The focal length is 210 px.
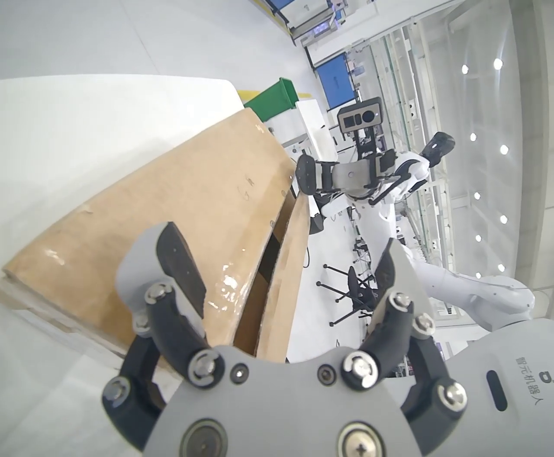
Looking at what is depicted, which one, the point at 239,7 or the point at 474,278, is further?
the point at 239,7

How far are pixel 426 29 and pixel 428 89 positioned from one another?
4.182ft

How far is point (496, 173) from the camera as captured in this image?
14.588 ft

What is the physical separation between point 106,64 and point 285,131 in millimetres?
1977

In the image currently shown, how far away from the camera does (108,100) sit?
0.274 meters

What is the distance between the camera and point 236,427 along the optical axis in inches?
1.91

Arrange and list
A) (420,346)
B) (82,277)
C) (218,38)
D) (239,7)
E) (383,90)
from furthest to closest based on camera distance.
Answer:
1. (383,90)
2. (239,7)
3. (218,38)
4. (82,277)
5. (420,346)

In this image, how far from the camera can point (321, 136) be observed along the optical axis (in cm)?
180.1

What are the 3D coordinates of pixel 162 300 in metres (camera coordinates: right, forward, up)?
(-0.043, 0.073, -0.026)

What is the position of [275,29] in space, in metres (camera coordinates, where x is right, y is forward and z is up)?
(-0.136, 3.391, 3.430)

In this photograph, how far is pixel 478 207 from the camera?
5.057 meters

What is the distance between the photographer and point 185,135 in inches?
15.26

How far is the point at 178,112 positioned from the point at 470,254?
23.815 ft

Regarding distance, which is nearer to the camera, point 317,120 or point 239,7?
point 317,120

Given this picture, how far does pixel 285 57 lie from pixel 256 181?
4.415m

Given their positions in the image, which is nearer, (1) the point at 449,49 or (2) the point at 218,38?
(2) the point at 218,38

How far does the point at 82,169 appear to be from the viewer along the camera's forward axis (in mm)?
231

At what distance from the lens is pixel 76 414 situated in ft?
0.602

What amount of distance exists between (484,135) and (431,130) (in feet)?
3.679

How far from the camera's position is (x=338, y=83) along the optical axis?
5.161 m

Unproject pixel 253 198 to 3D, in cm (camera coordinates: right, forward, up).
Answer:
(-3.2, 23.2, 3.3)

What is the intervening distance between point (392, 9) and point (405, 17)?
0.303m

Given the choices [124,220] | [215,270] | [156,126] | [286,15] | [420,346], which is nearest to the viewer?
[420,346]
